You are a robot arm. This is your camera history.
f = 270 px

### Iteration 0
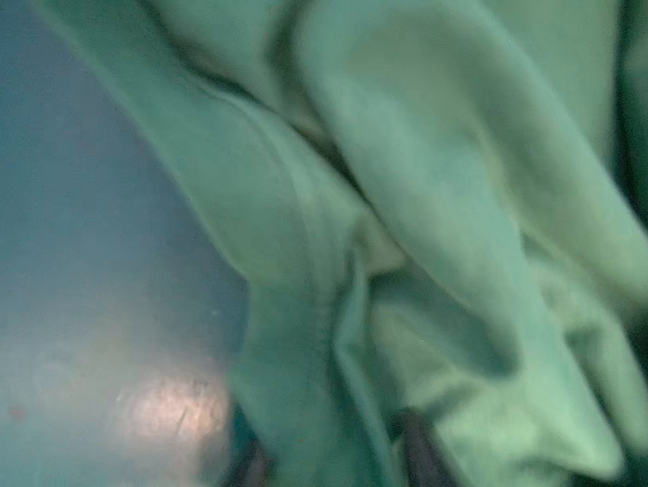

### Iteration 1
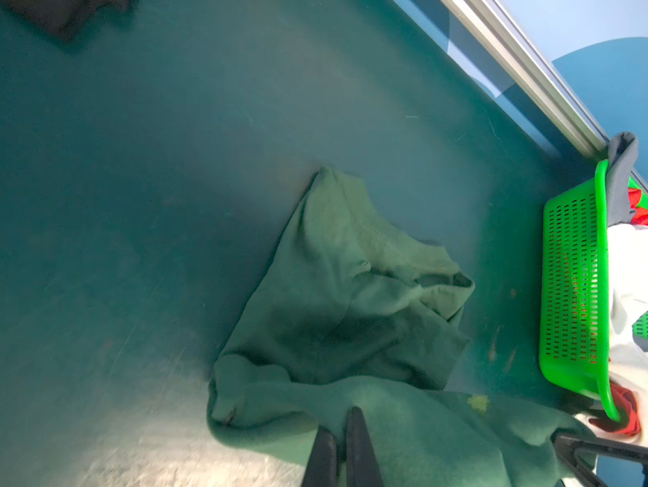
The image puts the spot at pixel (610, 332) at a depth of 37 cm.
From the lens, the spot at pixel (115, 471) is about 19 cm away.
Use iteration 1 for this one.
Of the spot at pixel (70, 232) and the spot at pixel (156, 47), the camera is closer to the spot at pixel (70, 232).
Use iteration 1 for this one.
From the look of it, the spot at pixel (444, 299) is 31 cm from the camera.
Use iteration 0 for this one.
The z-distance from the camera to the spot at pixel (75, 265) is 9 cm.
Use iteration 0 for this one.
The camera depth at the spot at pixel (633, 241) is 8 cm.
